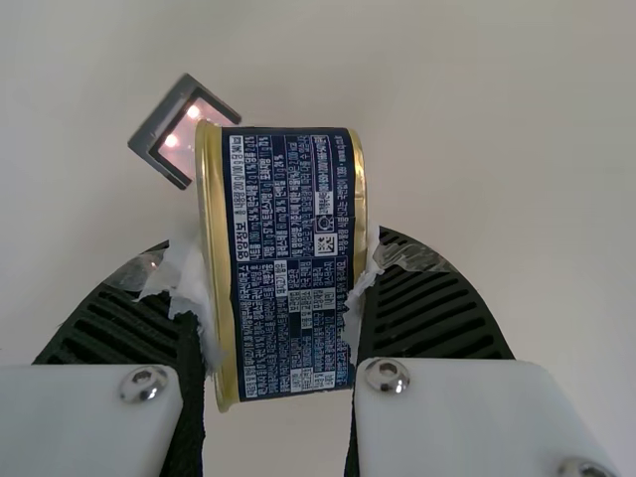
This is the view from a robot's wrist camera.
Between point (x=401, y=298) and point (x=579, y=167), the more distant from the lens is point (x=579, y=167).
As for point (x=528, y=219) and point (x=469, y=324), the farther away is point (x=528, y=219).
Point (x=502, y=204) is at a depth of 25 cm.
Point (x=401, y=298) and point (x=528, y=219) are 19 cm apart.
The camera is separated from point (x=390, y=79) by 25 cm.
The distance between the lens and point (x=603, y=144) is 25 cm.
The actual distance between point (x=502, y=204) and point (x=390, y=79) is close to 11 cm.
